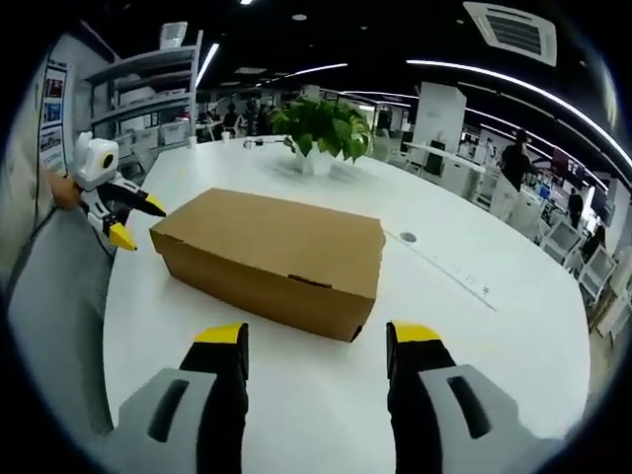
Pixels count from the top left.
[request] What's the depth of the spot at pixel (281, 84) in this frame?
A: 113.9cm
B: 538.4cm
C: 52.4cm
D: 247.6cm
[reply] B
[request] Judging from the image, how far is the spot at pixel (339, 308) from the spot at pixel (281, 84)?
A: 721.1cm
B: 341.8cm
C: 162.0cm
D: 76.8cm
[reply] A
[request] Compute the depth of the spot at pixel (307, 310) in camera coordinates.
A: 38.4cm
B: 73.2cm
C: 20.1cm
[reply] C
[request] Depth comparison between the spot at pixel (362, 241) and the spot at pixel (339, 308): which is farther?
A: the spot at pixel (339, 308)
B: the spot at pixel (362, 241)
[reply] B
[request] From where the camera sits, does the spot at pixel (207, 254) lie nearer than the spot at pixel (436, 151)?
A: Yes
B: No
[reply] A
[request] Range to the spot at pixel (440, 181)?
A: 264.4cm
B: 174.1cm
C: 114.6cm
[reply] A
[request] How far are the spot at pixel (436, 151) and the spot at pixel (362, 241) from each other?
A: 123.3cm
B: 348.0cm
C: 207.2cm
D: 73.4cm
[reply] B
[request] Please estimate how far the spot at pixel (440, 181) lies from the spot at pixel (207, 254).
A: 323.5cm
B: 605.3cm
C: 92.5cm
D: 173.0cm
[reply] A
